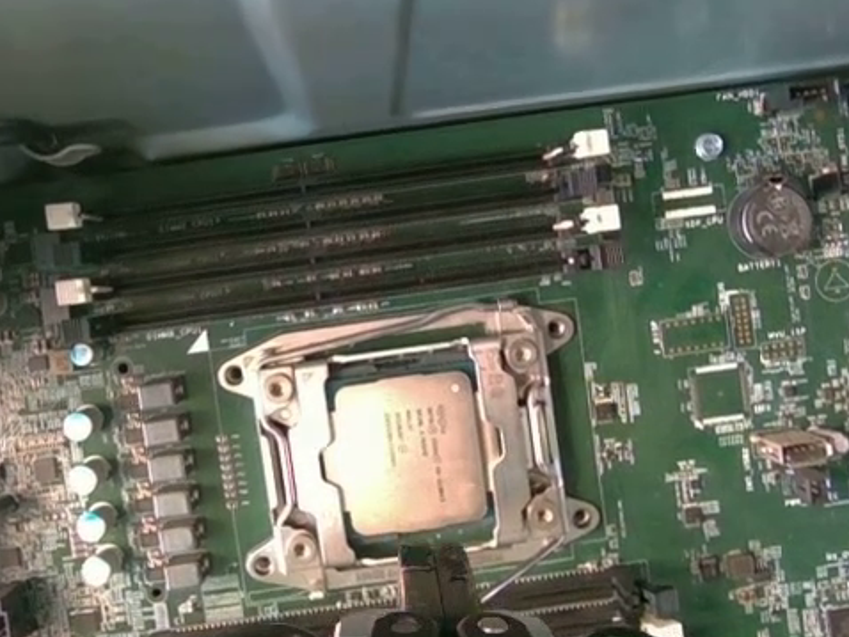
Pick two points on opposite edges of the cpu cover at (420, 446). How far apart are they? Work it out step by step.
Physical size ≈ 8.3 cm
Edges: (263, 469), (555, 427)
Apparent size = √((555 − 263)² + (469 − 427)²) = 295 px
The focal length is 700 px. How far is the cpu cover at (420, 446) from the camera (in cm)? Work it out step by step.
Depth = focal length × physical size / apparent size = 700 × 8.3 / 295 = 19.7 cm
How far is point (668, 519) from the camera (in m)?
0.205
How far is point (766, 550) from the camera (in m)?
0.206
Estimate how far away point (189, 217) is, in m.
0.202
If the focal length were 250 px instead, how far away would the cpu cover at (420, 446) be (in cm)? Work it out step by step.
Depth = focal length × physical size / apparent size = 250 × 8.3 / 295 = 7.0 cm
